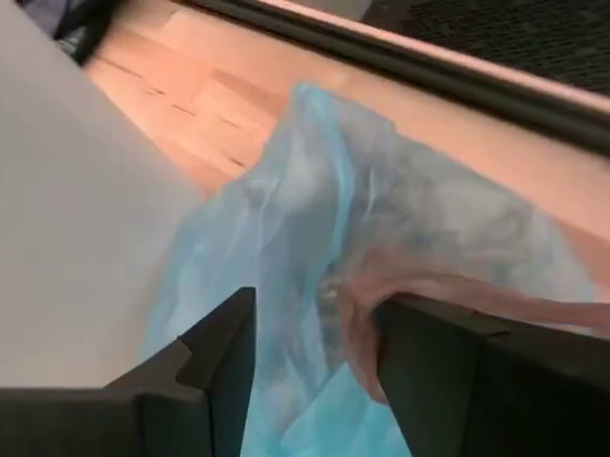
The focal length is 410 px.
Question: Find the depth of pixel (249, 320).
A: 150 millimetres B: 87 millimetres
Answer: B

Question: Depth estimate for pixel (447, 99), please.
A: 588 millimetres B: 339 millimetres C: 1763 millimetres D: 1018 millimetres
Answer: B

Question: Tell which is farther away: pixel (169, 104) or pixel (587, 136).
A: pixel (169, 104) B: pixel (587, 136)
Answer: A

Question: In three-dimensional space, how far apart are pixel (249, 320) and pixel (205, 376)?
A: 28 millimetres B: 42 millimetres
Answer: A

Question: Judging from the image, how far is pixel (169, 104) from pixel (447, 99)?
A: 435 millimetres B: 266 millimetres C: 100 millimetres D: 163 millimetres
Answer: B

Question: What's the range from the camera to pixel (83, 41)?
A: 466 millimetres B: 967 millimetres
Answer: A

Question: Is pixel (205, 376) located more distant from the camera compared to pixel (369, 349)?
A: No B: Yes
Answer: A

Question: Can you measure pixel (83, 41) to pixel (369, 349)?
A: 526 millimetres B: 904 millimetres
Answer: A

